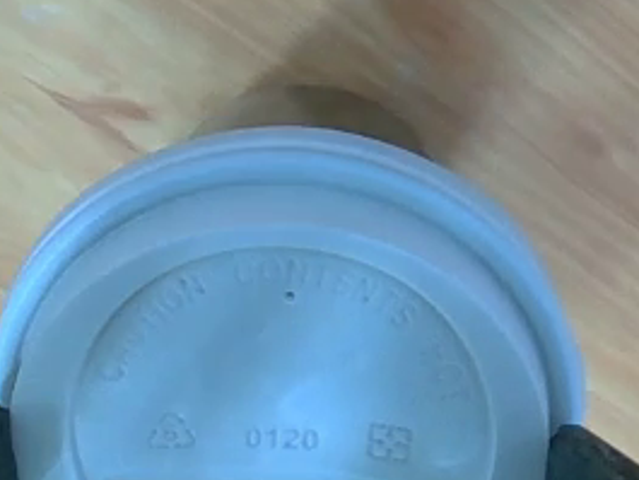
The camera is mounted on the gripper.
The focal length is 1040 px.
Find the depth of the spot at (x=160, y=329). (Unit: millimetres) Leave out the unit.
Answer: 135
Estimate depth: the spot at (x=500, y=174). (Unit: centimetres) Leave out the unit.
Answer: 25
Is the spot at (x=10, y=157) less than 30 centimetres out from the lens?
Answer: yes
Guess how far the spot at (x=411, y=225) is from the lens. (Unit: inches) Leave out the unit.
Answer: 5
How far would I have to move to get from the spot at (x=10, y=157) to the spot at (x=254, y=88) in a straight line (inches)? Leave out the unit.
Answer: 2
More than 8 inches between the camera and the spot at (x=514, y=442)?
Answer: no
